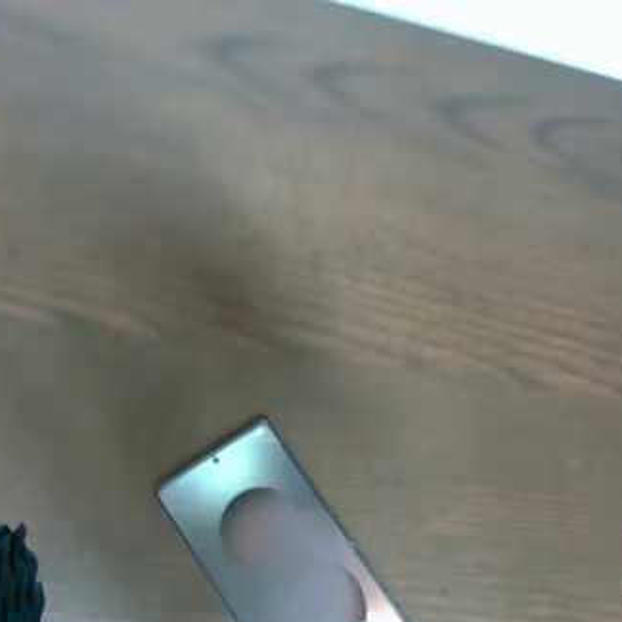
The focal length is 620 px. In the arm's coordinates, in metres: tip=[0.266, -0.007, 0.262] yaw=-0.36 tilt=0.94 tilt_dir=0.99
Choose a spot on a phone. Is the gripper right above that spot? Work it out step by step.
Phone: pixel (320, 621)
Where the gripper would land: (197, 620)
Offset right in the image ~ 0.065 m
Offset up in the image ~ 0.000 m
Image right, in the arm's axes = (cos(yaw), sin(yaw)) = (cos(-0.36), sin(-0.36)) = (0.936, -0.352)
Image up, in the arm's axes = (-sin(yaw), cos(yaw)) = (0.352, 0.936)
Move = offset right * image right + offset up * image up = 0.065 * (0.936, -0.352) + 0.000 * (0.352, 0.936) = (0.061, -0.023) m
Goal = tip + move = (0.266, -0.007) + (0.061, -0.023) = (0.327, -0.030) m
Length of the move = sqrt(0.061**2 + (-0.023)**2) = 0.065 m
Lined up (within 0.02 m)? 0.065 >= 0.02, so no
